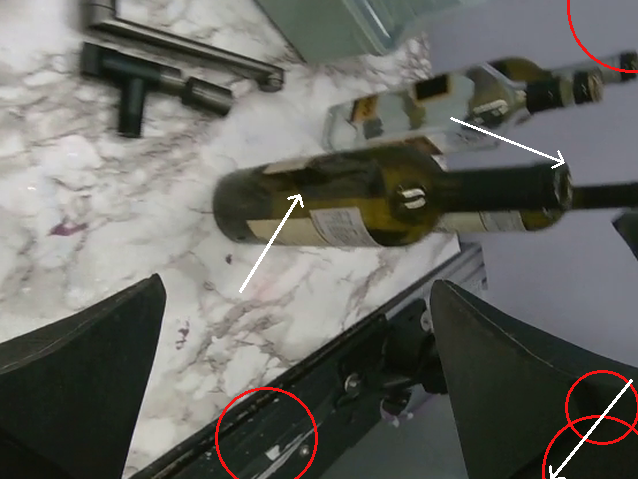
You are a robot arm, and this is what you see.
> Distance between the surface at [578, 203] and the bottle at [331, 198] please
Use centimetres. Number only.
32.1
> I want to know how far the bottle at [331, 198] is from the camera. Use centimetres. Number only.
31.7
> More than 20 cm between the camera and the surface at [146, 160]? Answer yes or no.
yes
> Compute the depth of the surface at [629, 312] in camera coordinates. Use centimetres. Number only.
68.8
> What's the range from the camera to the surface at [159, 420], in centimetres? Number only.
38.7
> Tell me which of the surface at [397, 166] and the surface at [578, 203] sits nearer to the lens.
surface at [397, 166]
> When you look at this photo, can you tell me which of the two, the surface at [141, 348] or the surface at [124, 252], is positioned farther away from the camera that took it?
surface at [124, 252]
